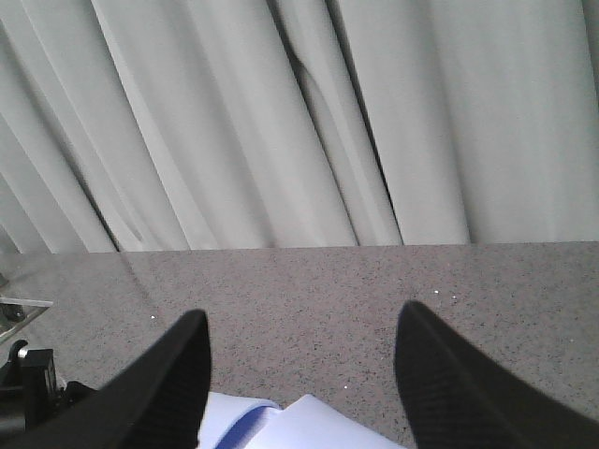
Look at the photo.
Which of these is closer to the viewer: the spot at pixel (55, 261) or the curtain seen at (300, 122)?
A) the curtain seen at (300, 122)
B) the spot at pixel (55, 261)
A

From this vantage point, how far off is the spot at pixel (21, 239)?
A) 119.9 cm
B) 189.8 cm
A

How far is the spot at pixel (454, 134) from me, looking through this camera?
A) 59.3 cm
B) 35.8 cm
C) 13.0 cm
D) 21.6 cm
A

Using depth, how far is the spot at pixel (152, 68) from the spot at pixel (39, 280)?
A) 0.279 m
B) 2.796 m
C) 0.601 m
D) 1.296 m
C

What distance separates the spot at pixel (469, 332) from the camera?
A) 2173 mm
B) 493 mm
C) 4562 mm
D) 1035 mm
B

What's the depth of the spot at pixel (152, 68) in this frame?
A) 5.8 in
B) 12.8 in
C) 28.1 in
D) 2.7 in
C

